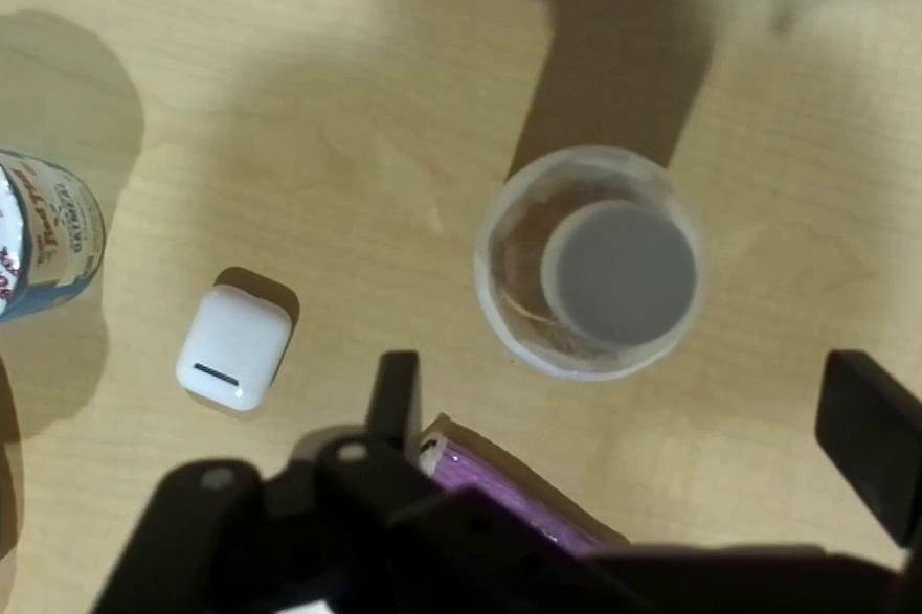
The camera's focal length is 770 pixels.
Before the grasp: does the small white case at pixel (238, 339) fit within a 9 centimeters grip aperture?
Yes.
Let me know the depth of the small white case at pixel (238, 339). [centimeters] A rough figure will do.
35 centimeters.
